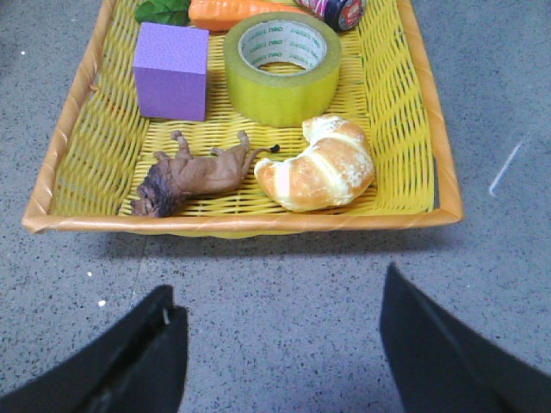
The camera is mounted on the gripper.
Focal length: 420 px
1. If the robot shifts sideways to the camera's right, does it go toward or away from the yellow basket located at (98, 159)?
Away from
2. Tap the purple block located at (170, 56) on its side nearest the tape. Does it scoot left or right as the camera sees it?
Left
3. If horizontal pixel positions are counted from the image's left edge, is the purple block located at (170, 56)'s value smaller or larger than the gripper's?
Smaller
4. Which way should the yellow basket located at (98, 159) slide to get closer to the centre of the photo, left or right?
Right
